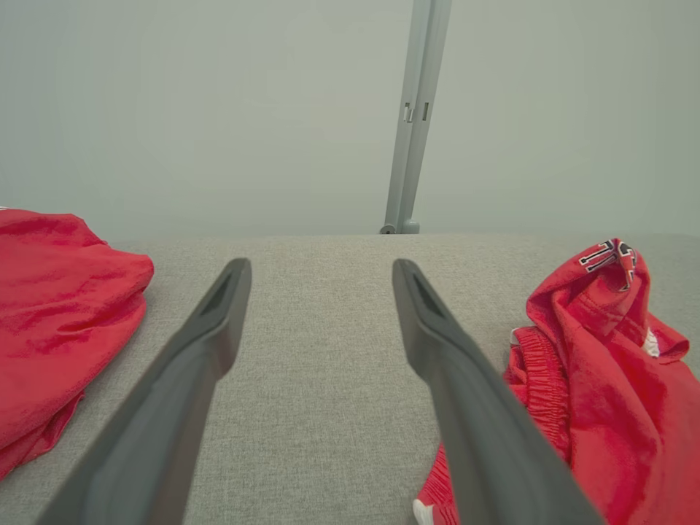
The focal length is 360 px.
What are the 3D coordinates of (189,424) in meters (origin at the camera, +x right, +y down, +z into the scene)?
(-0.030, 0.030, 0.064)

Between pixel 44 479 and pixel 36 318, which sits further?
pixel 36 318

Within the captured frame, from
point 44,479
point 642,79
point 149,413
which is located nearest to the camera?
point 149,413

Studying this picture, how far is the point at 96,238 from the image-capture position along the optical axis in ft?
1.057

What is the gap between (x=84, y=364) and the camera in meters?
0.238

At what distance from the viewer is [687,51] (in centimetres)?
73.4

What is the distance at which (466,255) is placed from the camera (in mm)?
468

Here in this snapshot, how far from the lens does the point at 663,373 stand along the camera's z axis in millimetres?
245

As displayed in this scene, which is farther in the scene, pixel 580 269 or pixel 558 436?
pixel 580 269

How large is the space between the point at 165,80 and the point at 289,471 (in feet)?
2.168

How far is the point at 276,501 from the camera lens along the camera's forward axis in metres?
0.207

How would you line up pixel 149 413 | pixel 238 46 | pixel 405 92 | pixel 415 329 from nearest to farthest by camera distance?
pixel 149 413 → pixel 415 329 → pixel 238 46 → pixel 405 92

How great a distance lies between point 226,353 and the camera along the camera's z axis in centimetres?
8.1

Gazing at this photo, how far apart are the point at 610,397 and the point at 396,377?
0.134m

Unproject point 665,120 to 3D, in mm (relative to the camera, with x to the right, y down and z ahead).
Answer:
(684, -309, 807)

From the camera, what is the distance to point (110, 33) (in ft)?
1.773

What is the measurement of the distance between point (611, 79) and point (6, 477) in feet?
3.443

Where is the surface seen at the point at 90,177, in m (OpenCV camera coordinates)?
(-0.525, -0.173, 0.655)

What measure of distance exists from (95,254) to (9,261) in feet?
0.237

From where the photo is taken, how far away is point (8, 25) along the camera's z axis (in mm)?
502

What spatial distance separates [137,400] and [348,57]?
69.7cm

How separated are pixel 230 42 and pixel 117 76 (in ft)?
0.705
